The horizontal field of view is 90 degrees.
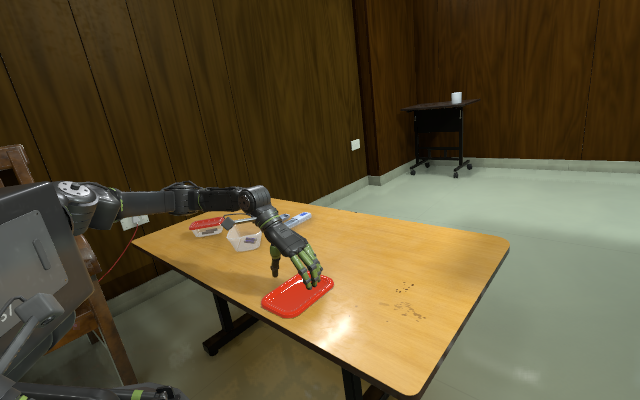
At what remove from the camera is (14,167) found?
1237 mm

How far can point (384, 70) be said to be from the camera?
3.004 m

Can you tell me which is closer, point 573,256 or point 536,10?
point 573,256

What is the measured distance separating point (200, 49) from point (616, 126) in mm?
3128

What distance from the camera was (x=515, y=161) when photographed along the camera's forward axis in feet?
10.167

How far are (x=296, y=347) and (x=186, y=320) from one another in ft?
1.959

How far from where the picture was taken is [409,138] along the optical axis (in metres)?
3.522

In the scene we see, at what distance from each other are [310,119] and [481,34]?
1.836 metres

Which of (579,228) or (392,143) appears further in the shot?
(392,143)

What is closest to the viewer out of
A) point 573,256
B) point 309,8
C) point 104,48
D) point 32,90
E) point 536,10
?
point 32,90

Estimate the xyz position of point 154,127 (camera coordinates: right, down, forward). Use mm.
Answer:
(-863, -378, 1686)

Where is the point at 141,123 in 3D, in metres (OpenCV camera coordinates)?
(-0.904, -0.387, 1.637)

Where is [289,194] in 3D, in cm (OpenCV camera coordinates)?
(-23.2, -4.2, 246.3)

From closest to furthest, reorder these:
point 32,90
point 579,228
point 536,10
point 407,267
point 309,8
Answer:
point 407,267 < point 32,90 < point 579,228 < point 309,8 < point 536,10

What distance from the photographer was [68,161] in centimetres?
143.3

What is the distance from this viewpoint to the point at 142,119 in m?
1.639

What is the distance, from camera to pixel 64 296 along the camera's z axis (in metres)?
0.578

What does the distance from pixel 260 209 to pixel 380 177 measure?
2464 mm

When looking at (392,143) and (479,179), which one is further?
(392,143)

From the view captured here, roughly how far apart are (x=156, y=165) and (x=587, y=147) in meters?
3.290

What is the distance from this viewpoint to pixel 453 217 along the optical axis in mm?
2235

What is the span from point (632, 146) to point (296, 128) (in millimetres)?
2639

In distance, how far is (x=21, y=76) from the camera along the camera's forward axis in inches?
50.82
